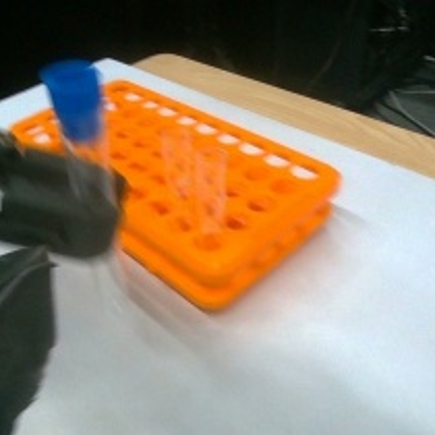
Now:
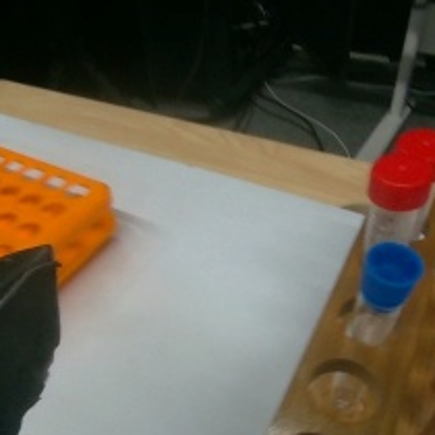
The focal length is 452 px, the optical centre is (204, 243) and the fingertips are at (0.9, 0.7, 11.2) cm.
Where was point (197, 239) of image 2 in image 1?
[413, 241]
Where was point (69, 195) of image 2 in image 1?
[294, 177]
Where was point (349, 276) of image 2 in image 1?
out of view
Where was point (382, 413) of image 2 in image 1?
out of view
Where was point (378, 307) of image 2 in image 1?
out of view
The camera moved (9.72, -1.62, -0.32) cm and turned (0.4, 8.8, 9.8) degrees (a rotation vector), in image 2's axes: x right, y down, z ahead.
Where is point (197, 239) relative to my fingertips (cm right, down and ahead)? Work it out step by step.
Match in image 1: (413, 241)
Lens distortion: small
Without the rotation = (413, 241) rotated by (-0.4, -8.8, -9.8) degrees = (331, 216)
Parallax in x = 331 - 197 = 134 px
Pixels from centre = 331 - 204 = 127 px
Depth = (focal length * move right - pixels from centre * move ahead) / parallax = (452 * 9.72 - 127 * (-0.32)) / 134 = (4393.44 - (-40.64)) / 134 = 4434.08 / 134 = 33.1 cm
Right of the camera = (x - centre x) * depth / focal length = (197 - 204) * 33.1 / 452 = -0.5 cm
Down from the camera = (y - centre y) * depth / focal length = (239 - 243) * 33.1 / 452 = -0.3 cm
Offset = (right, down, depth) - fingertips = (-0.5, -0.3, 33.1) - (0.9, 0.7, 11.2) = (-1.4, -1.0, 21.9) cm
Between the fingers? no
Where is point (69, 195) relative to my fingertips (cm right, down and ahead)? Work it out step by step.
Match in image 1: (294, 177)
Lens distortion: small
Without the rotation = (294, 177) rotated by (-0.4, -8.8, -9.8) degrees = (212, 173)
Parallax in x = 212 - 69 = 143 px
Pixels from centre = 212 - 204 = 8 px
Depth = (focal length * move right - pixels from centre * move ahead) / parallax = (452 * 9.72 - 8 * (-0.32)) / 143 = (4393.44 - (-2.56)) / 143 = 4396 / 143 = 30.7 cm
Right of the camera = (x - centre x) * depth / focal length = (69 - 204) * 30.7 / 452 = -9.2 cm
Down from the camera = (y - centre y) * depth / focal length = (195 - 243) * 30.7 / 452 = -3.3 cm
Offset = (right, down, depth) - fingertips = (-9.2, -3.3, 30.7) - (0.9, 0.7, 11.2) = (-10.1, -4.0, 19.5) cm
Between the fingers? no
